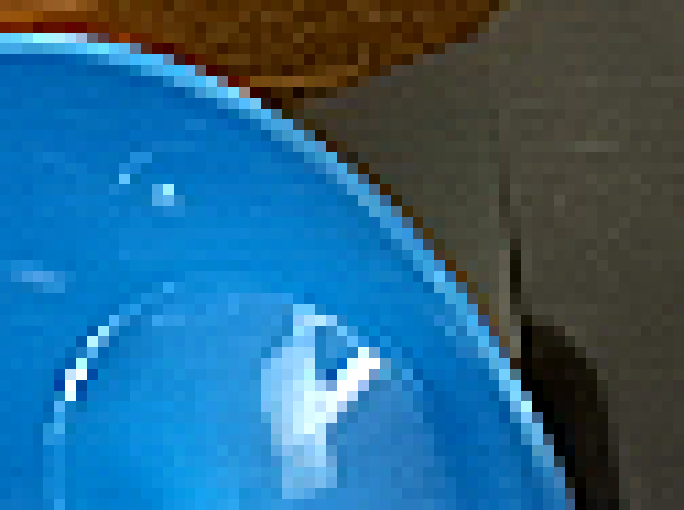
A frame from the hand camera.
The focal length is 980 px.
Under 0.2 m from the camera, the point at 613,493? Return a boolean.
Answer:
False
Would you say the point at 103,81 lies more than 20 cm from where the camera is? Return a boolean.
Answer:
False
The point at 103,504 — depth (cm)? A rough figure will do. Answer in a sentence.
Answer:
The z-distance from the camera to the point at 103,504 is 20 cm.
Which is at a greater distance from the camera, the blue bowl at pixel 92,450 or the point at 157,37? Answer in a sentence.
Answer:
Ranking the blue bowl at pixel 92,450 and the point at 157,37 by depth, the farther comes out as the point at 157,37.
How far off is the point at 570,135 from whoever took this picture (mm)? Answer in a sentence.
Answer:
From the viewpoint of this photo, the point at 570,135 is 490 mm away.
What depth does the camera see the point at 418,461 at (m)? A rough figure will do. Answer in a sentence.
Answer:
The camera is separated from the point at 418,461 by 0.16 m.
